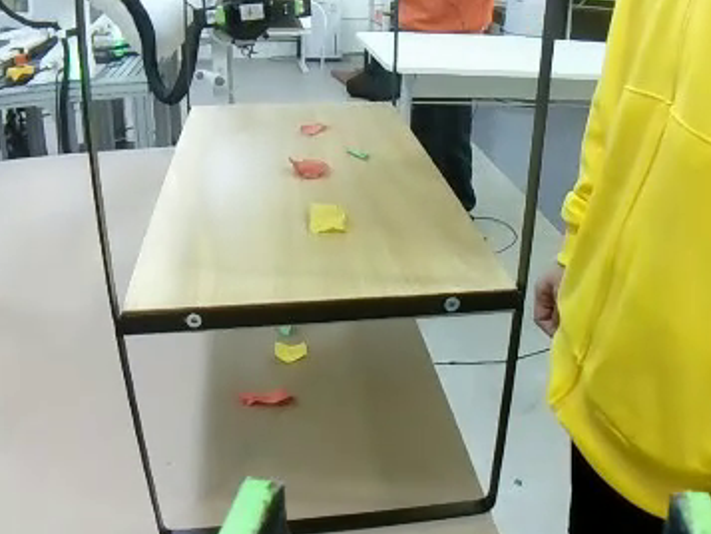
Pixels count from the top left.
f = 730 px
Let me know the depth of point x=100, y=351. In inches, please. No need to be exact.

25

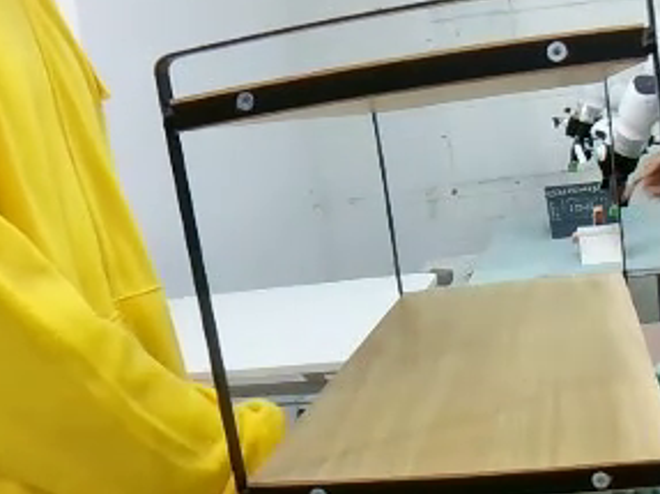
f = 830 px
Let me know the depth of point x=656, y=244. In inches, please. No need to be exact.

81

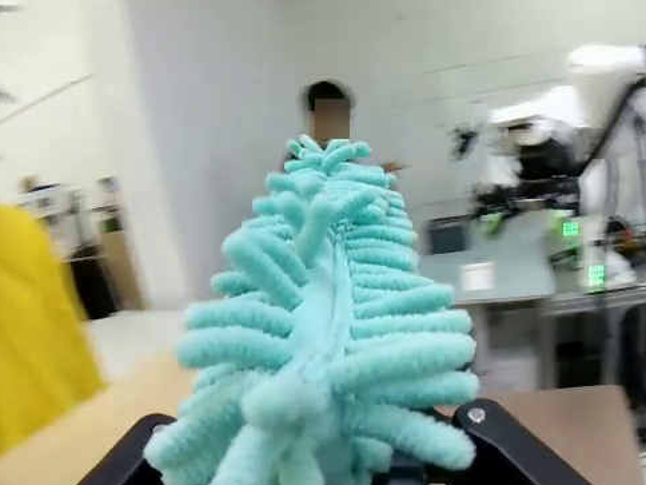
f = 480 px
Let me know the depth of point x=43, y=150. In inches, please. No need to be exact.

140

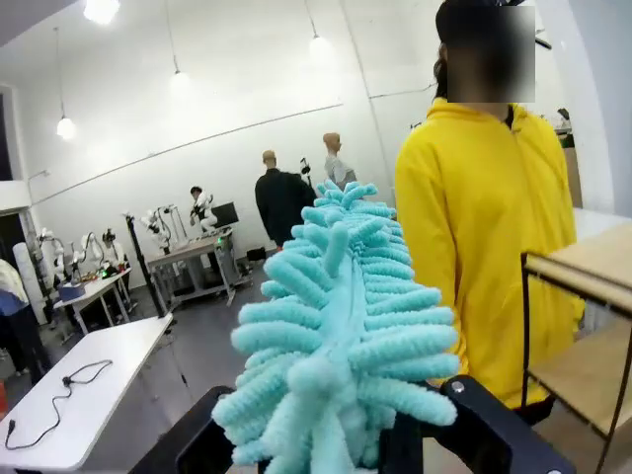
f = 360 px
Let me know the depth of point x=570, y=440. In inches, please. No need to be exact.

18

